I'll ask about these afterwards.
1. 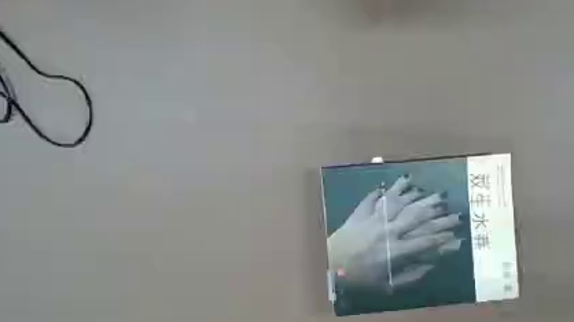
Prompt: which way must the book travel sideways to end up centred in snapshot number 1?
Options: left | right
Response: left

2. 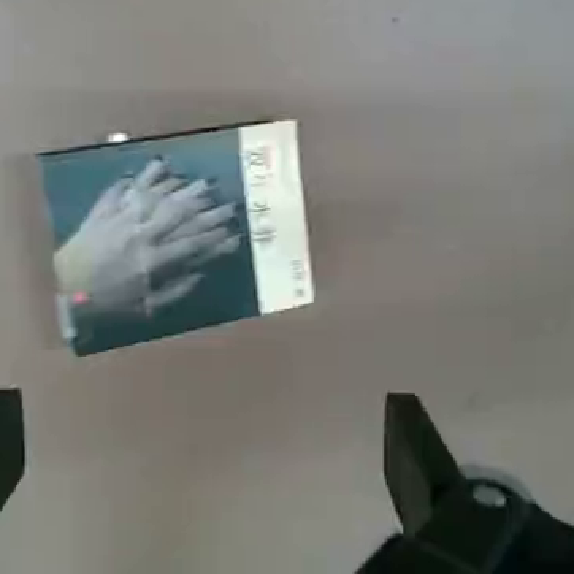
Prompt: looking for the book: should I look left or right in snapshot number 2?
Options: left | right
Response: left

